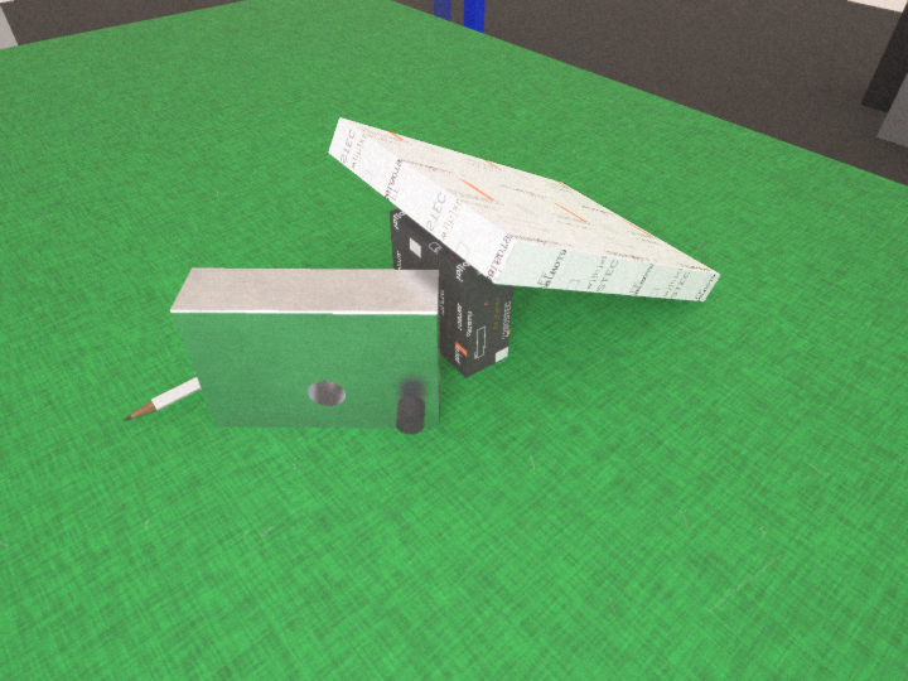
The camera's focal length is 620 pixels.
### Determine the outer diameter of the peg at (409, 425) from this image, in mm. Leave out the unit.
15

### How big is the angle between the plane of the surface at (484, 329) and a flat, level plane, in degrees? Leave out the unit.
90

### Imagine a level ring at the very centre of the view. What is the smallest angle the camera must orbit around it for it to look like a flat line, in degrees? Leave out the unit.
43

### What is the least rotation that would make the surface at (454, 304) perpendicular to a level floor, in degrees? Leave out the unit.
0

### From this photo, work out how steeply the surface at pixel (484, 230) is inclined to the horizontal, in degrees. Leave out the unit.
61

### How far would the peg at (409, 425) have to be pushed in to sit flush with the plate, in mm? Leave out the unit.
14

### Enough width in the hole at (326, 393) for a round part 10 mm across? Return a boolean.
True

